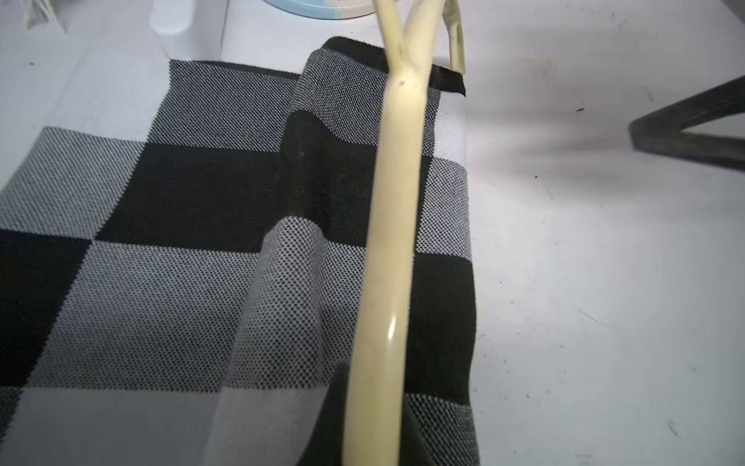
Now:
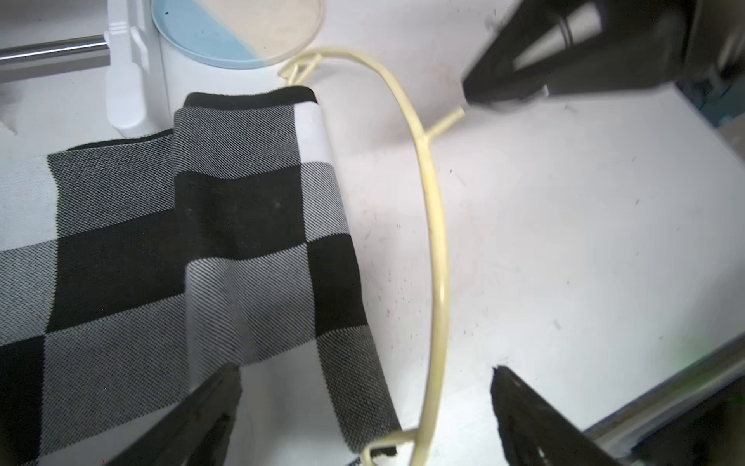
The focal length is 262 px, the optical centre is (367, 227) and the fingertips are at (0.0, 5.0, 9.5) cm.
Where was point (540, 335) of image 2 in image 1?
[644, 436]
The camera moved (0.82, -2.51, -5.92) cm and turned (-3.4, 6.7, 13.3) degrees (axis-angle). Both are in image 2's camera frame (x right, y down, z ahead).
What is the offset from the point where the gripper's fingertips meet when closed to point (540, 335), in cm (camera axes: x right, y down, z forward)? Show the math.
Match in image 1: (644, 436)
Lens distortion: small
Without the rotation = (644, 436) rotated by (3.4, -6.7, -13.3) degrees = (610, 336)
Parallax in x = 610 - 540 = 70 px
Pixels from centre = 610 - 367 = 243 px
Depth = (focal length × move right - pixels from centre × move ahead) / parallax = (262 × 0.82 - 243 × (-5.92)) / 70 = (214.84 - (-1438.56)) / 70 = 1653.4 / 70 = 23.6 cm
Right of the camera ≈ 15.6 cm
Down from the camera ≈ 9.2 cm
Offset = (right, down, depth) - fingertips = (15.6, 9.2, 23.6) - (0.0, 5.0, 9.5) = (15.6, 4.2, 14.1) cm
Between the fingers? no
